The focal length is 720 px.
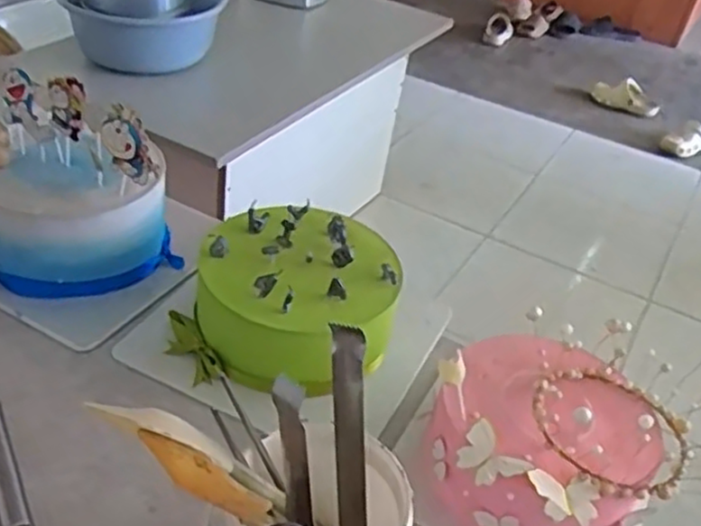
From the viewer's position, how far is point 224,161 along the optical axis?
112.6 cm

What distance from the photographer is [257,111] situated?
155.5 cm

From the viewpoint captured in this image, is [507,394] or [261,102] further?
[261,102]

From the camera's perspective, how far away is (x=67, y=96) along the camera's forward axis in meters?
0.696

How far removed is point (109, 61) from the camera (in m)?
1.273

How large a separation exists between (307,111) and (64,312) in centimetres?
67.3

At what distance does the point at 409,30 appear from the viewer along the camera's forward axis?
1.618m

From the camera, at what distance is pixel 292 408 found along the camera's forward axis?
1.255 ft

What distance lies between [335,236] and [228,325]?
13.7cm

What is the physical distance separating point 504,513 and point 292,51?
47.64 inches

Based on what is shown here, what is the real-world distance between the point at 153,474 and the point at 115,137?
32.5 cm

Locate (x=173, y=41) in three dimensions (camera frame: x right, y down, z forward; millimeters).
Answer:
(-310, -384, 1268)

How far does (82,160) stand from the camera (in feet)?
2.413

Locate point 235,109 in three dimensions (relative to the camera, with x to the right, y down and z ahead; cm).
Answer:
(-24.1, -31.9, 152.0)

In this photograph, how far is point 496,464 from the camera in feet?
1.768

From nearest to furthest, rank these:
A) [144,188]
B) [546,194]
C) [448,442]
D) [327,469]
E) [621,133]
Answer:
[327,469], [448,442], [144,188], [546,194], [621,133]

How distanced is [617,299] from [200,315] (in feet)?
4.091

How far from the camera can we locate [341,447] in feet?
1.532

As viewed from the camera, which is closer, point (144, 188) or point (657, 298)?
point (144, 188)

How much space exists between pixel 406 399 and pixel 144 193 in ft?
1.088

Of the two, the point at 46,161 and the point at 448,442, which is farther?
the point at 46,161

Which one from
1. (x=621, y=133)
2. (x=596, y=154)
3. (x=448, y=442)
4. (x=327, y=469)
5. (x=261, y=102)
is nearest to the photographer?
(x=327, y=469)

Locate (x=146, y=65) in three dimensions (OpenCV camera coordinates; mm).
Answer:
(-365, -352, 1293)
